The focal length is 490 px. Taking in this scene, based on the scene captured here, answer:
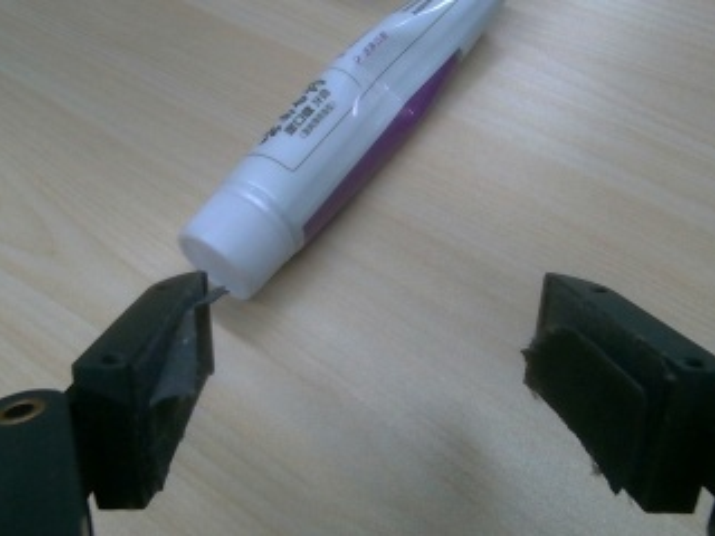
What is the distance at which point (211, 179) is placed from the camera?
169mm

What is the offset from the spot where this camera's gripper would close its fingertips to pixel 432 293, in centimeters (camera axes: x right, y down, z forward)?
(2.1, 0.1, 3.8)

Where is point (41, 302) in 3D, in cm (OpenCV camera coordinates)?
(-9.7, 1.1, 14.2)

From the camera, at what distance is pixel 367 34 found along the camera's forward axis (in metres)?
0.168

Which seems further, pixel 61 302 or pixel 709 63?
pixel 709 63

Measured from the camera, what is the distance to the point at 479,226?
6.47 inches

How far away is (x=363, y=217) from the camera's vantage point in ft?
0.537

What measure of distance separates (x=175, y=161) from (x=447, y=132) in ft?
0.334

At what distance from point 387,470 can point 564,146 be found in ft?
0.438

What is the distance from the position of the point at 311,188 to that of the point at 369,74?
0.050 metres

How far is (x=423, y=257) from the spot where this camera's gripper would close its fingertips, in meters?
0.049

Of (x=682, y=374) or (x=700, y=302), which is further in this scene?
(x=700, y=302)

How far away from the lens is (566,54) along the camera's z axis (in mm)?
213

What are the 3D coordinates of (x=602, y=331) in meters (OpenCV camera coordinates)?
(0.038, 0.010, 0.077)

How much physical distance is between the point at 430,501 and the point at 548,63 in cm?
18.0

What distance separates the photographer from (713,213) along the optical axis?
0.172 m

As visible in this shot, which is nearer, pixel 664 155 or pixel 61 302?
pixel 61 302

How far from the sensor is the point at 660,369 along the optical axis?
0.217 feet

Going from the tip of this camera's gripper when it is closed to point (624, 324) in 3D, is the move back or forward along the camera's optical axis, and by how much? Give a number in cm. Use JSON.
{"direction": "back", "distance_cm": 3.9}

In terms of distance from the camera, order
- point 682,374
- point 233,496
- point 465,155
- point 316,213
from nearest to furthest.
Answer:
point 682,374
point 233,496
point 316,213
point 465,155

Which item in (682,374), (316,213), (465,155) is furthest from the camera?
(465,155)

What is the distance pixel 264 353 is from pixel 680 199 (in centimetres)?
15.1

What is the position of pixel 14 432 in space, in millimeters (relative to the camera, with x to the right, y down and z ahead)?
(-41, 20, 56)

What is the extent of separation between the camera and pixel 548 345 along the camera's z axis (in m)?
0.087

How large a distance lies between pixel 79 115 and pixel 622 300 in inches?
7.63

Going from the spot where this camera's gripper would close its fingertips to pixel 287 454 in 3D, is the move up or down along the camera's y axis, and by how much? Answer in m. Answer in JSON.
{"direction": "down", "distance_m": 0.042}

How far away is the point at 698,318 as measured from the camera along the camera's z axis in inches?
5.94
